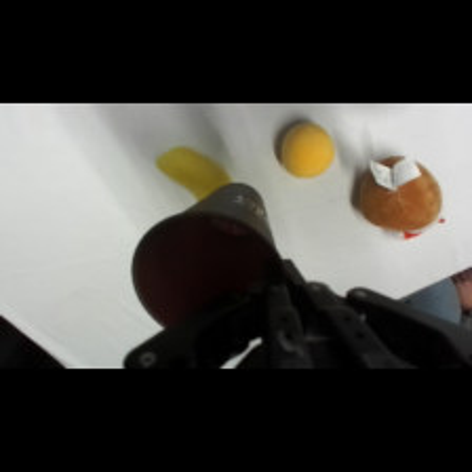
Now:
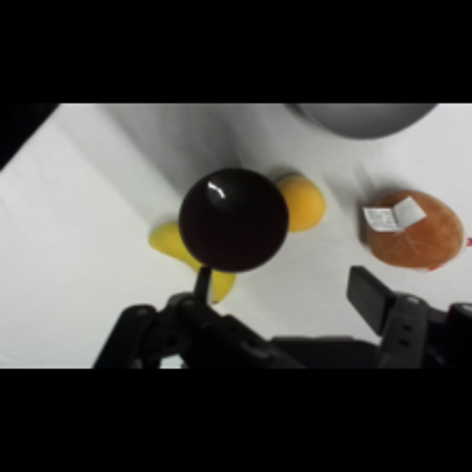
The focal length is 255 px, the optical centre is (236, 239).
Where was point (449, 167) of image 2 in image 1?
[439, 147]
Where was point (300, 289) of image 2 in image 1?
[289, 243]
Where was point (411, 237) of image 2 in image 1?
[402, 196]
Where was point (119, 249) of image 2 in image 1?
[121, 171]
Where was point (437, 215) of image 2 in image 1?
[426, 181]
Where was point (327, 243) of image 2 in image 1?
[323, 201]
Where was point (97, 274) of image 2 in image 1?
[93, 196]
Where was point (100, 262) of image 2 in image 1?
[98, 182]
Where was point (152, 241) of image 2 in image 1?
[161, 165]
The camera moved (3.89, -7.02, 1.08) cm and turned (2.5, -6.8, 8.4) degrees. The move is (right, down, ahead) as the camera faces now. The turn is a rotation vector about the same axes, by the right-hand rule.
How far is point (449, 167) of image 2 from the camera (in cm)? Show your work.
Same point in image 1: (439, 147)
Lens distortion: small
Corrected for the turn = (439, 147) rotated by (-2.5, 6.8, -8.4) degrees = (472, 117)
Disparity in y = 117 - 167 = -50 px
Pixels from centre = 117 - 239 = -122 px
Depth = (focal length * move down - pixels from centre * move ahead) / disparity = (255 * (-7.02) - (-122) * 1.08) / (-50) = (-1790.1 - (-131.76)) / (-50) = -1658.34 / (-50) = 33.2 cm
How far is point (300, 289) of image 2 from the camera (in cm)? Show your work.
Same point in image 1: (289, 243)
Lens distortion: small
Corrected for the turn = (289, 243) rotated by (-2.5, 6.8, -8.4) degrees = (322, 244)
Disparity in y = 244 - 289 = -45 px
Pixels from centre = 244 - 239 = 5 px
Depth = (focal length * move down - pixels from centre * move ahead) / disparity = (255 * (-7.02) - 5 * 1.08) / (-45) = (-1790.1 - 5.4) / (-45) = -1795.5 / (-45) = 39.9 cm
